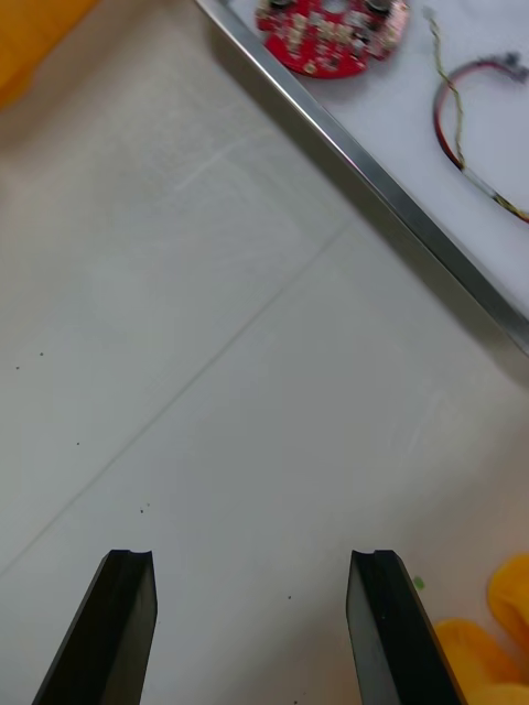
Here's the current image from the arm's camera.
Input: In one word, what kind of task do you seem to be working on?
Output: Unclear
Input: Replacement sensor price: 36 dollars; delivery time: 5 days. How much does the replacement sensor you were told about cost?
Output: The replacement sensor costs 36 dollars.
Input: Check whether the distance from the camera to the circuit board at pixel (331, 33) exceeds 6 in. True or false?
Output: true
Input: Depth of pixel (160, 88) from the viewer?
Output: Approximately 11.2 in.
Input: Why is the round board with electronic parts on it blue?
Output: It isn't blue; it's red.
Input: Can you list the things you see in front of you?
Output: Circuit board, thin wires, metal-edged tray, yellow-orange items, gripper jaws
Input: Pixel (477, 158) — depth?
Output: I'd say 10.7 in.
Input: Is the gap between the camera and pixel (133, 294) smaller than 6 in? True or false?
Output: false
